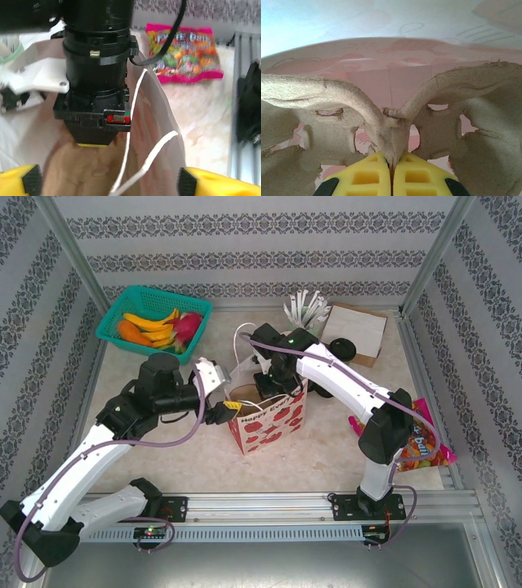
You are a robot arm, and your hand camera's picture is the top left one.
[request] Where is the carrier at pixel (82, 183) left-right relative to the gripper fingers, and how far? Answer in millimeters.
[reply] 33 millimetres to the left
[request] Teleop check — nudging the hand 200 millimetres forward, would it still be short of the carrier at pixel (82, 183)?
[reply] no
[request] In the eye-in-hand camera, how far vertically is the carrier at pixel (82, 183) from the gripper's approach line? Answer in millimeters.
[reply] 118 millimetres down
